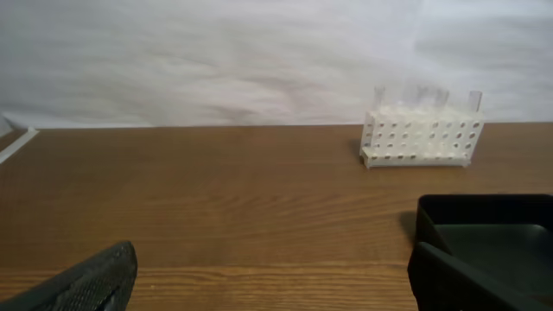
i need the depth for the white wall seen at (216, 60)
[A] 0.340 metres
[B] 0.122 metres
[C] 0.566 metres
[D] 0.204 metres
[C] 0.566 metres
closer to camera: the rack seen at (421, 137) or the tray seen at (495, 233)?
[A] the rack
[B] the tray
[B] the tray
Need to know how much deeper the spot at (365, 79) is than the spot at (74, 260).
[A] 0.131 metres
[B] 0.282 metres
[B] 0.282 metres
Tell me if the spot at (271, 34) is beyond 0.9 metres from the camera.
[A] Yes
[B] No
[B] No
Which of the spot at (280, 148) and the spot at (499, 103) is the camera farther from?
[A] the spot at (280, 148)
[B] the spot at (499, 103)
[B] the spot at (499, 103)
Which is closer: the spot at (368, 33), the spot at (305, 247)?
[A] the spot at (305, 247)
[B] the spot at (368, 33)
[A] the spot at (305, 247)
